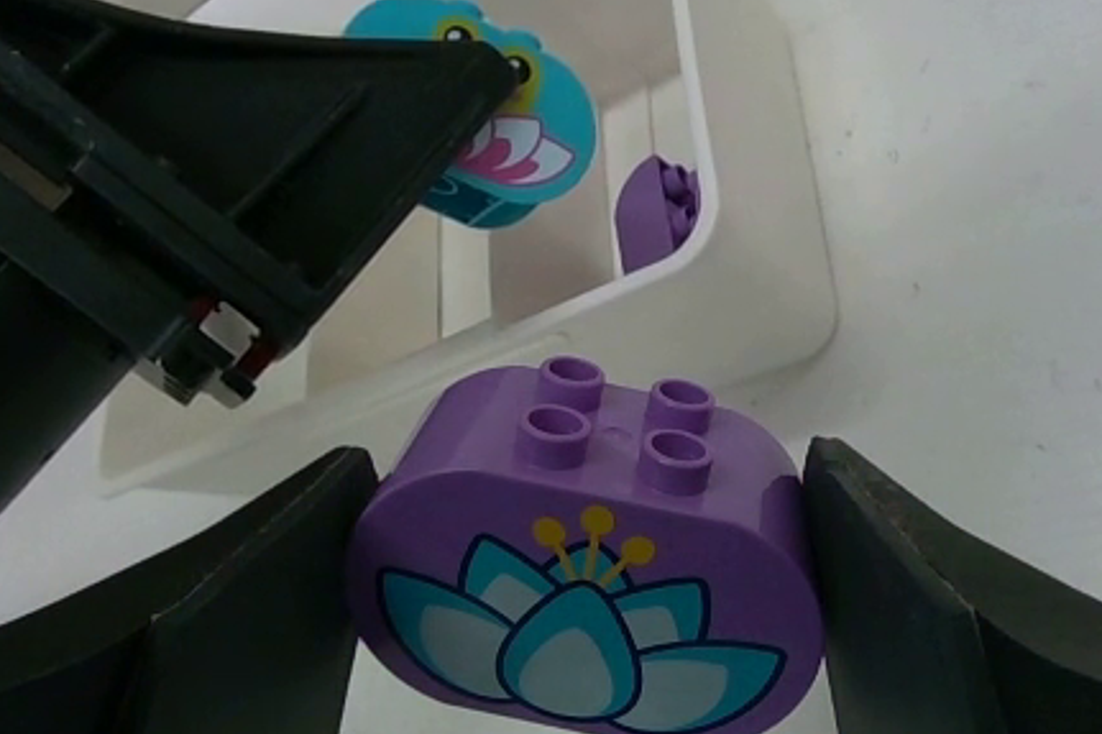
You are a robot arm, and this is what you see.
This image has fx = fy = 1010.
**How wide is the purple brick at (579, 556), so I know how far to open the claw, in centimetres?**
5.3 cm

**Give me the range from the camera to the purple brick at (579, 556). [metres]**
0.119 m

